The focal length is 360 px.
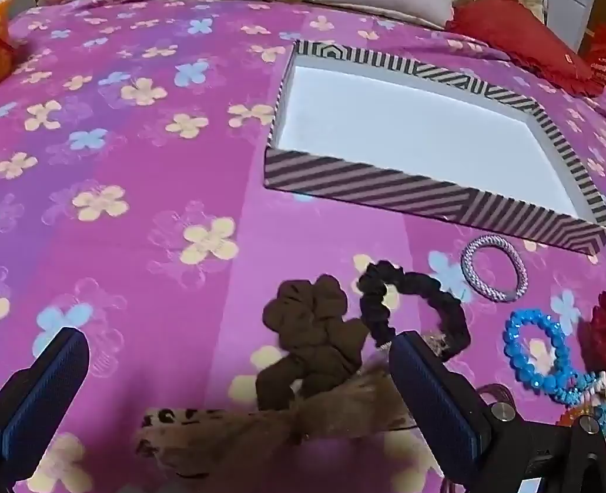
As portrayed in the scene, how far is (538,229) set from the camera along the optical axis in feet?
0.844

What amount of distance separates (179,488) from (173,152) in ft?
0.793

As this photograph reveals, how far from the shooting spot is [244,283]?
0.209m

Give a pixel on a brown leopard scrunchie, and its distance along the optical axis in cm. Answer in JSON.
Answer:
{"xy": [346, 409], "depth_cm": 13.5}

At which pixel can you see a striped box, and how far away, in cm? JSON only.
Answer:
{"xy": [426, 195], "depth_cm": 24.6}

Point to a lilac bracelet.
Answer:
(494, 267)

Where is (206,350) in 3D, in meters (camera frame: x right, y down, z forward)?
(-0.049, 0.055, 0.180)

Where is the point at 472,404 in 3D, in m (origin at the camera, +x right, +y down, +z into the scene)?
(0.041, 0.036, 0.073)

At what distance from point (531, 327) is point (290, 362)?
0.574 feet

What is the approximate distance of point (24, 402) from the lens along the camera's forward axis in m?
0.057

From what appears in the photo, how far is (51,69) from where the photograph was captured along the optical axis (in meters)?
0.367

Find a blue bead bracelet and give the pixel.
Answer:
(538, 352)

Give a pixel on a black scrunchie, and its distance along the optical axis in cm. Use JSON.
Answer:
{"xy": [414, 305], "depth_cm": 21.5}

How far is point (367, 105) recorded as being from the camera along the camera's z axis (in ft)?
1.170

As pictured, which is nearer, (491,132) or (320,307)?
(320,307)

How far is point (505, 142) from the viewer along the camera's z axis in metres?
0.363

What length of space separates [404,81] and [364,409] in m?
0.383

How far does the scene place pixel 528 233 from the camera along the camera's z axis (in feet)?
0.860

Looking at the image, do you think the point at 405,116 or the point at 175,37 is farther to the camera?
the point at 175,37

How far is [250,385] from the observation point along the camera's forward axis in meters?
0.172

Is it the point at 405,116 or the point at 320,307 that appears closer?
the point at 320,307

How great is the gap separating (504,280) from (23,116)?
0.469 metres
